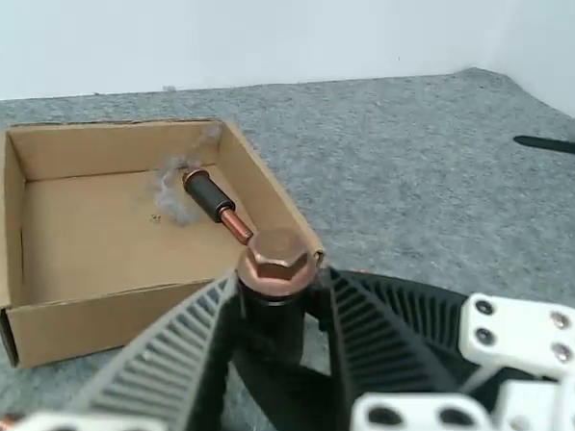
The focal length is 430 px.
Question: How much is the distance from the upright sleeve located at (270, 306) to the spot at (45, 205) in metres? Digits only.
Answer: 0.236

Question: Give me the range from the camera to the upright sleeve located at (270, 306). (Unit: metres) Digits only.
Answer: 0.118

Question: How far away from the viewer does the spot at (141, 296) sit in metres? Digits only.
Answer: 0.210

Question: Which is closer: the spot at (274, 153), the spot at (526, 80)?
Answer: spot at (274, 153)

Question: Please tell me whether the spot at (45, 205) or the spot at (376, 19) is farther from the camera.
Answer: spot at (376, 19)

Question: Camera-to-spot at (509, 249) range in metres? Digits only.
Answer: 0.348

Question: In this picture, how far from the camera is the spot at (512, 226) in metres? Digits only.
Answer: 0.372

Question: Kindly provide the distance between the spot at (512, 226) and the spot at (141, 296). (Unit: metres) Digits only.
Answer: 0.311

